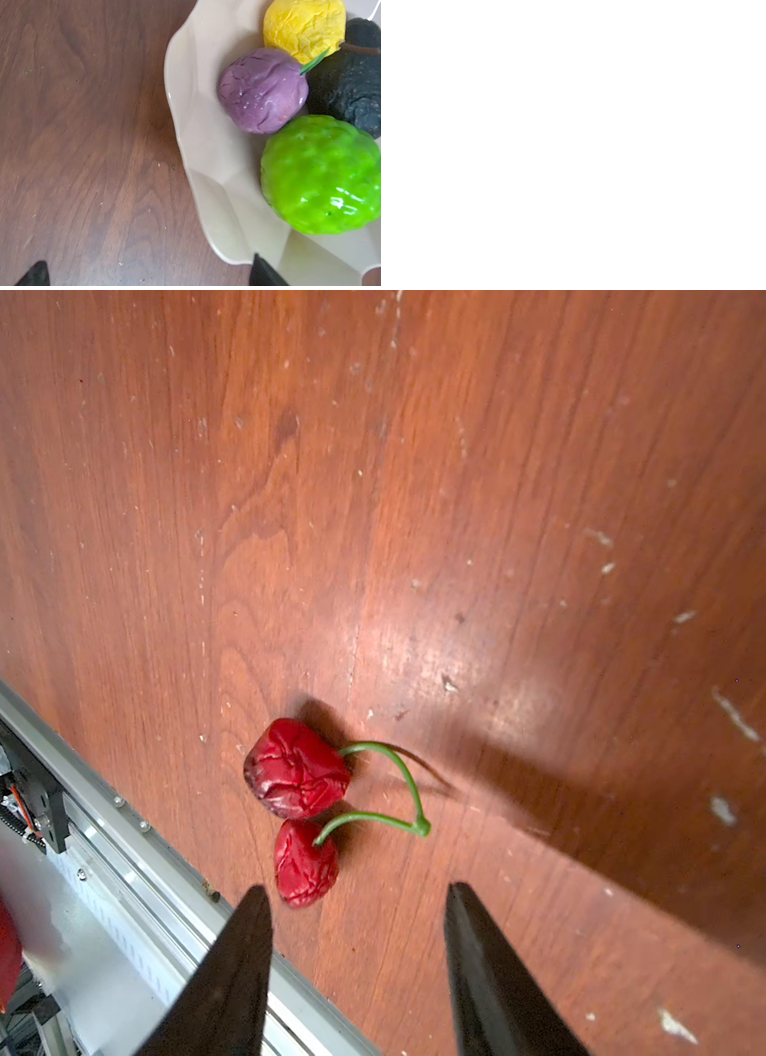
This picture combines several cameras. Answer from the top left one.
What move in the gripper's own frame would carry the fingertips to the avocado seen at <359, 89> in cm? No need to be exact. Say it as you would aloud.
fifteen centimetres to the right / two centimetres up / twelve centimetres forward

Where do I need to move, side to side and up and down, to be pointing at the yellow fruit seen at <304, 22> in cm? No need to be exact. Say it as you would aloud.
eleven centimetres to the right / six centimetres up

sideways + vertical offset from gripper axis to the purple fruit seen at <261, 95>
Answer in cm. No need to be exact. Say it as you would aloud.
seven centimetres to the right / two centimetres up

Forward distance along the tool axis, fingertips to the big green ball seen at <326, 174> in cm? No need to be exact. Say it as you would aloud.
seven centimetres

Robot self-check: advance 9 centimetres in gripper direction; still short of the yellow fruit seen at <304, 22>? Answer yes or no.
yes

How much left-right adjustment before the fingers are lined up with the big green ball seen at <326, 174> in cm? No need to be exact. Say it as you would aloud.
eleven centimetres to the right

